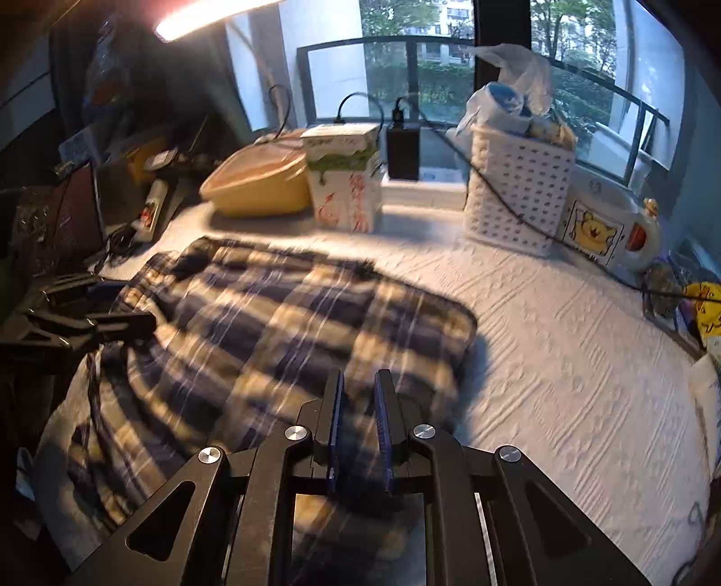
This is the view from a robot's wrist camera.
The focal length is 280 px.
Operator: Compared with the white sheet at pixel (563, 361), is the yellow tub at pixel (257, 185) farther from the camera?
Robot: yes
